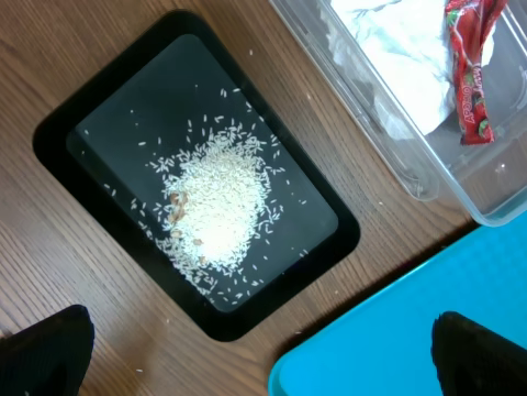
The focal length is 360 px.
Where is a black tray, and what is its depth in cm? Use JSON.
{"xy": [56, 144], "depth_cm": 34.4}
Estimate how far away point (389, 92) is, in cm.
28.3
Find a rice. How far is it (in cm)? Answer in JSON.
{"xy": [214, 204], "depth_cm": 36.8}
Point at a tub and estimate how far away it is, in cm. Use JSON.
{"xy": [505, 187], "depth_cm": 39.0}
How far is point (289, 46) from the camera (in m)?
0.34
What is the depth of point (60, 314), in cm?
8.5
